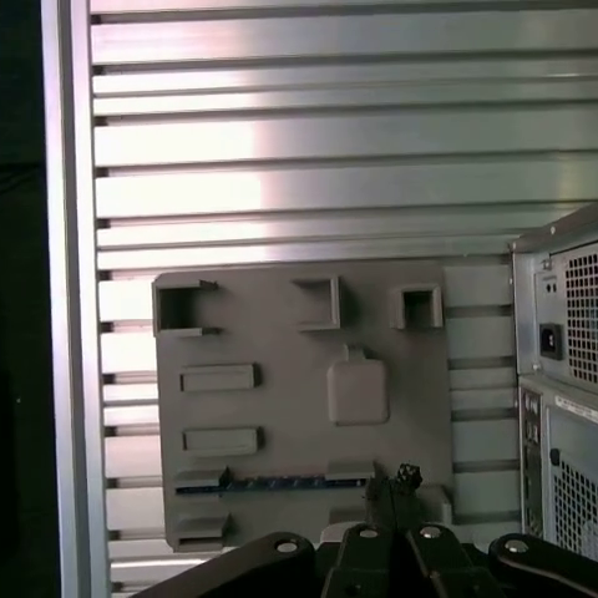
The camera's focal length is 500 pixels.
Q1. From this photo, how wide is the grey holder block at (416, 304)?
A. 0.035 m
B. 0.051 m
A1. A. 0.035 m

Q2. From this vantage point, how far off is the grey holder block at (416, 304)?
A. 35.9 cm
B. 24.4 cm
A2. A. 35.9 cm

